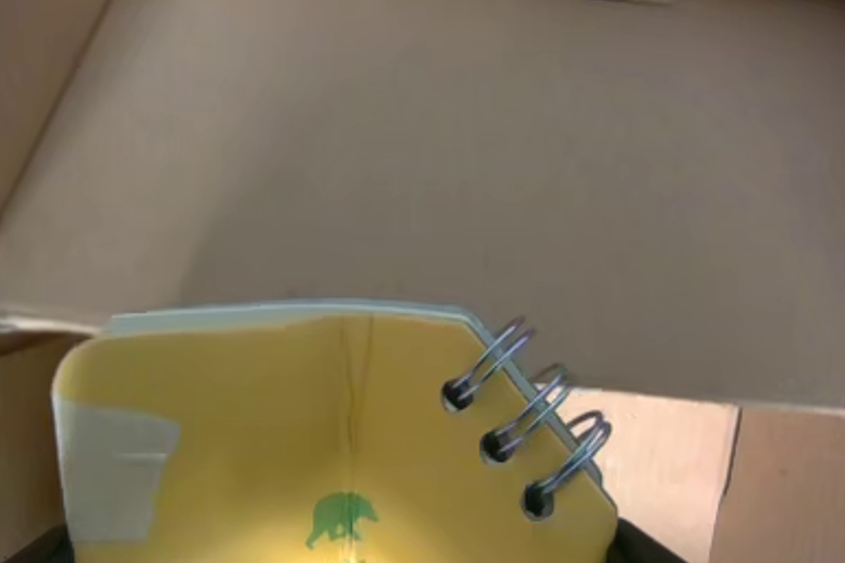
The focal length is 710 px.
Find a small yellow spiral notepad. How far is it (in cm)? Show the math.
Pixel: (336, 520)
Opposite edges: (66, 509), (614, 509)
Apparent span = 614 - 66 = 548 px
Physical span ≈ 7.0 cm
Depth = focal length · physical span / apparent span = 710 · 7.0 / 548 = 9.1 cm
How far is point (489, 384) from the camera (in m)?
0.094
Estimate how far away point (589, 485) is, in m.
0.091
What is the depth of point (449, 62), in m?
0.163
